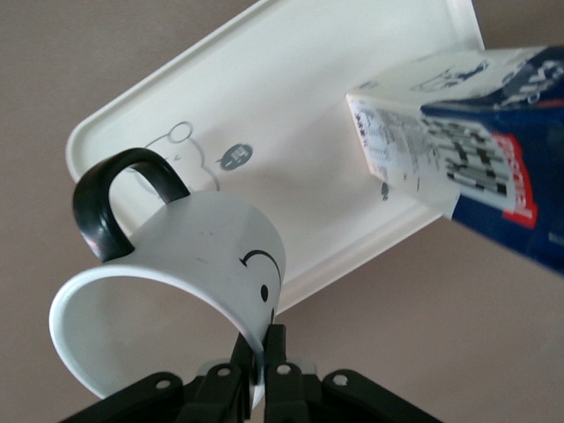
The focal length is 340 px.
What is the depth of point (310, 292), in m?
0.323
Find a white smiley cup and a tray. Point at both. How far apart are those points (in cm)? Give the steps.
White smiley cup: at (137, 316), depth ≈ 18.9 cm
Tray: at (245, 114), depth ≈ 25.7 cm
Offset across the image ≈ 14.3 cm
Depth offset = 25.7 - 18.9 = 6.8 cm
Total distance = √(offset across the image² + depth offset²) = √(14.3² + 6.8²) = 15.8 cm
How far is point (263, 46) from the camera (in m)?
0.242
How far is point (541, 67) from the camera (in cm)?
15.2
